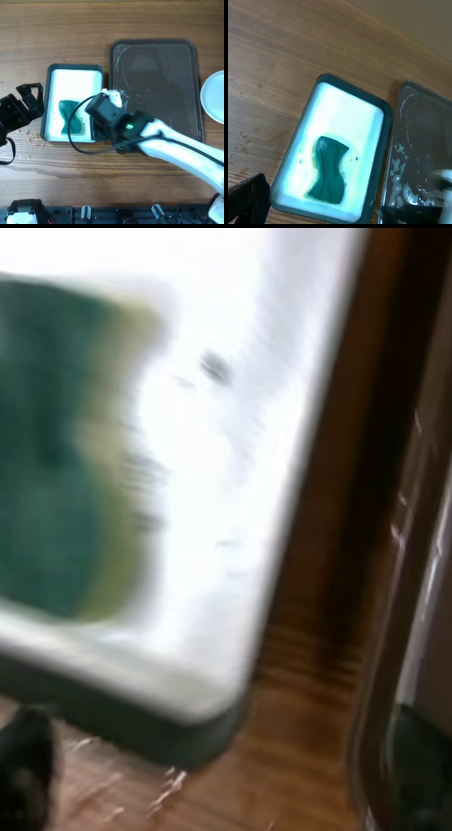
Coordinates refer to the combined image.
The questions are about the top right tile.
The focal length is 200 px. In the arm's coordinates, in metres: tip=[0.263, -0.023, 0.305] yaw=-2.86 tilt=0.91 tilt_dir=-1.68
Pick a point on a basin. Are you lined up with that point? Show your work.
Basin: at (357, 106)
Going straight down, the gripper lands at: (290, 187)
Gap right in the picture ≈ 0.119 m
Gap up in the picture ≈ 0.177 m
Picture right, in the arm's axes = (cos(yaw), sin(yaw)) = (cos(-2.86), sin(-2.86)) = (-0.961, -0.278)
Picture up, in the arm's axes = (-sin(yaw), cos(yaw)) = (0.278, -0.961)
Move = gap right · picture right + gap up · picture up = 0.119 · (-0.961, -0.278) + 0.177 · (0.278, -0.961) = (-0.065, -0.203) m
Target = tip + move = (0.263, -0.023) + (-0.065, -0.203) = (0.198, -0.226) m
Length of the move = √((-0.065)² + (-0.203)²) = 0.213 m
Lined up (within 0.02 m)? 0.213 ≥ 0.02, so no
